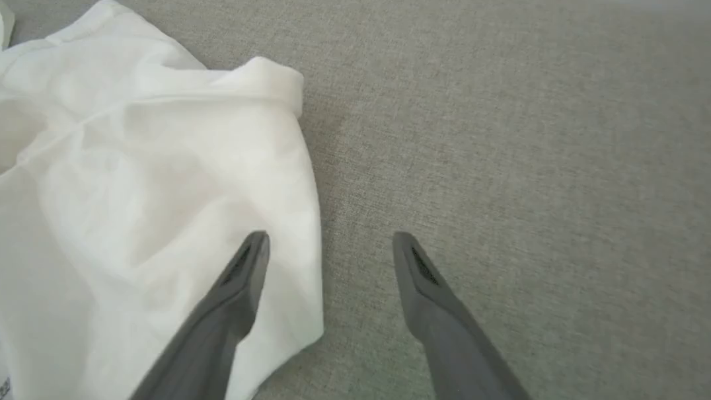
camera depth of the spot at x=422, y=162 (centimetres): 17.1
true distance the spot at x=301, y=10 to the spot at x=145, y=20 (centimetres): 11.8
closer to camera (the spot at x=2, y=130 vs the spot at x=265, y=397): spot at x=265, y=397
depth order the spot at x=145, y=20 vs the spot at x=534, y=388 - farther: spot at x=145, y=20
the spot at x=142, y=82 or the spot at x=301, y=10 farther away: spot at x=301, y=10
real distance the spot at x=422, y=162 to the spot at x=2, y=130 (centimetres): 24.2
